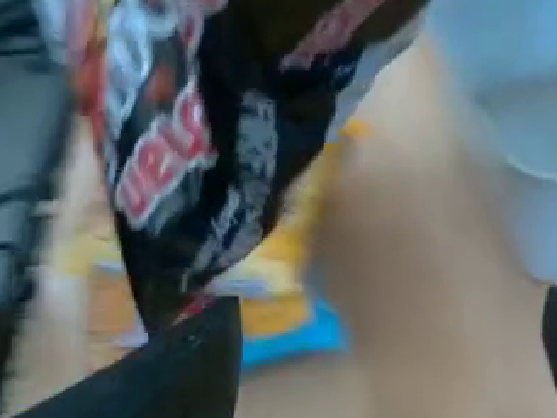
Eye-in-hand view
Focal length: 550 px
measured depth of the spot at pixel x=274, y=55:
4.2 inches
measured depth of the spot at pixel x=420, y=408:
8.5 inches
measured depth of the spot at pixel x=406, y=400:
8.7 inches
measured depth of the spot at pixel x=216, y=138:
4.9 inches
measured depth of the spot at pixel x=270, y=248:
8.9 inches
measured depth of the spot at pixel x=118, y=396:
2.7 inches
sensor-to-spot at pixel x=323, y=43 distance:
4.1 inches
